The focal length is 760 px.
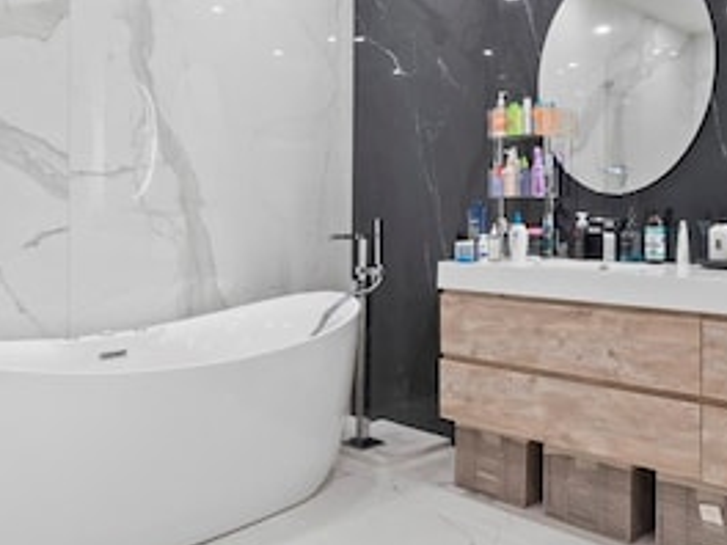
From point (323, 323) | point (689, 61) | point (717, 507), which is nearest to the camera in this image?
point (717, 507)

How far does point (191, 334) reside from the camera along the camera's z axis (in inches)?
120

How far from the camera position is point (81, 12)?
9.24 ft

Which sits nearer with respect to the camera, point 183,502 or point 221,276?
point 183,502

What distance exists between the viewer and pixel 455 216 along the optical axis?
3435mm

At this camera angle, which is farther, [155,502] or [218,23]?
[218,23]

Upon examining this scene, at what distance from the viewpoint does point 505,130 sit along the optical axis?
3.06 metres

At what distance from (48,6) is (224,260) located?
123 centimetres

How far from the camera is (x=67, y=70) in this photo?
2.80 m

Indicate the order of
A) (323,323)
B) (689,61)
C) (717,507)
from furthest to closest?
1. (323,323)
2. (689,61)
3. (717,507)

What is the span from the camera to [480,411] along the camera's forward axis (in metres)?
2.75

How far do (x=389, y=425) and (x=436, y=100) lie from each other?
5.15 feet

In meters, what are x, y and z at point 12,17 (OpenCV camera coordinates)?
(-1.24, -0.91, 2.65)

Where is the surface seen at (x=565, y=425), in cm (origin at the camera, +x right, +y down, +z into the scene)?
(66, 49, 249)

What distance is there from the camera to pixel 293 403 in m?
2.61

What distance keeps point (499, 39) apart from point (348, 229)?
125 cm

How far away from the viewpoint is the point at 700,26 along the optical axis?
2.57 m

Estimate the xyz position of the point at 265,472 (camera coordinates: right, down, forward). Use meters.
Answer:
(-0.32, 0.65, 2.56)

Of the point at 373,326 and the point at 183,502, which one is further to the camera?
the point at 373,326

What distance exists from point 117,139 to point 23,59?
0.44m

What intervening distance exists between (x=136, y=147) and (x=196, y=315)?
757 millimetres

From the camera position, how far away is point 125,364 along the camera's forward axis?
279cm

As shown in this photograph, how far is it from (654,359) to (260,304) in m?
1.67
